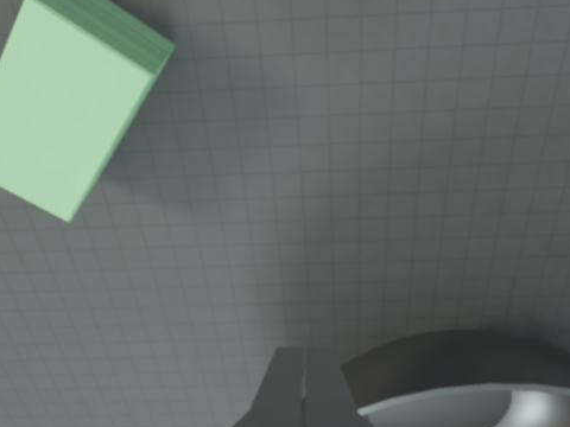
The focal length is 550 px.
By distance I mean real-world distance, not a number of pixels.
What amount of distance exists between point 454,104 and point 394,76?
0.021 metres

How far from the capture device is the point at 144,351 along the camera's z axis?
0.239m

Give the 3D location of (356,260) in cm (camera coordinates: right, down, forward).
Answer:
(2.7, 1.8, 20.7)

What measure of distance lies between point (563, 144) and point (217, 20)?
116 mm

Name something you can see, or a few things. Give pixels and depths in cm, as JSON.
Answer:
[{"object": "block", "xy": [63, 95], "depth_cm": 14.6}]

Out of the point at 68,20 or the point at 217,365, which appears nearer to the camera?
the point at 68,20

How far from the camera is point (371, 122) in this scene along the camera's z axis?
0.176m

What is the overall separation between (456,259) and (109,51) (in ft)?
0.455

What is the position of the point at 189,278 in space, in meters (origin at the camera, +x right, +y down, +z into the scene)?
(-0.037, 0.025, 0.215)

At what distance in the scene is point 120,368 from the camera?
0.246 m

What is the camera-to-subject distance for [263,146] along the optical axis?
0.182 meters

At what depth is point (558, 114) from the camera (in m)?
0.171

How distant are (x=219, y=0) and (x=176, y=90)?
3.1 cm

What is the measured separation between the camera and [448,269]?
207 mm

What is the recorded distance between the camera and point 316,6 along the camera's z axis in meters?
0.157

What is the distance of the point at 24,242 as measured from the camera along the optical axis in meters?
0.209
